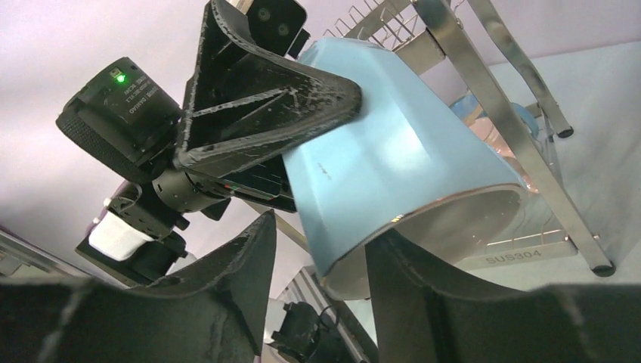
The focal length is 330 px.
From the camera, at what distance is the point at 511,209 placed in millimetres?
127

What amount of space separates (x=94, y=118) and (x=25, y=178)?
25.17 inches

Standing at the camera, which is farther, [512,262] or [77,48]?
[77,48]

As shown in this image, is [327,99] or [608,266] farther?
[608,266]

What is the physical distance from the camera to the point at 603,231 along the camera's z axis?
41.6 cm

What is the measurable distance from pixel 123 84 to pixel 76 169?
0.608 metres

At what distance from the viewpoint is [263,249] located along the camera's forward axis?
11.5cm

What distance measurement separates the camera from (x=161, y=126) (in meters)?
0.222

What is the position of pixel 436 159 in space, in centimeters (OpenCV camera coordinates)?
(3.5, -0.7, 10.1)

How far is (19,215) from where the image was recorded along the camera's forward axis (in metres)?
0.660

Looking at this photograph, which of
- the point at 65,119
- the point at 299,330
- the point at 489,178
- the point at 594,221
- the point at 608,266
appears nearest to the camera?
the point at 489,178

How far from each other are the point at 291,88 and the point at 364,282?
0.087 m

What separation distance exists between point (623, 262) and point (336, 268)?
44.6 centimetres

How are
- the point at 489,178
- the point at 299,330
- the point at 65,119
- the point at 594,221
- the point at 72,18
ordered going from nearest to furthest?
the point at 489,178 < the point at 65,119 < the point at 594,221 < the point at 299,330 < the point at 72,18

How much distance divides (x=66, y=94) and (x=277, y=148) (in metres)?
0.730

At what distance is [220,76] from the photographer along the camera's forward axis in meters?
0.167

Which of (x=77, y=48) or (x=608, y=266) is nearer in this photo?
(x=608, y=266)

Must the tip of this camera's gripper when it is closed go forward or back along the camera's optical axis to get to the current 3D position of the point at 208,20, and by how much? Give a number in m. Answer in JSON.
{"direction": "forward", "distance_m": 0.022}

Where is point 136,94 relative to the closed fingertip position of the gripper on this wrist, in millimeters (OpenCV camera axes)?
(-121, -74, 62)

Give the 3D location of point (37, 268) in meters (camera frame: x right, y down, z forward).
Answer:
(-0.594, 0.181, 0.670)

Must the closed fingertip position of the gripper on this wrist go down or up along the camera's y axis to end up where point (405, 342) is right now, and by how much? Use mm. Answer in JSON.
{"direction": "down", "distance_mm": 23}

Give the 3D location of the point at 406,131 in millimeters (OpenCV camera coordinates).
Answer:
(28, -16, 108)

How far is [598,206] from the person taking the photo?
440 mm

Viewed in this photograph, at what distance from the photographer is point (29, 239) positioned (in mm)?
674

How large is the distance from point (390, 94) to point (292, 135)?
3.9 centimetres

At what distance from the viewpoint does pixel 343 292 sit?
0.134m

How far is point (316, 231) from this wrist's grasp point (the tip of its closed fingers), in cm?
3.5
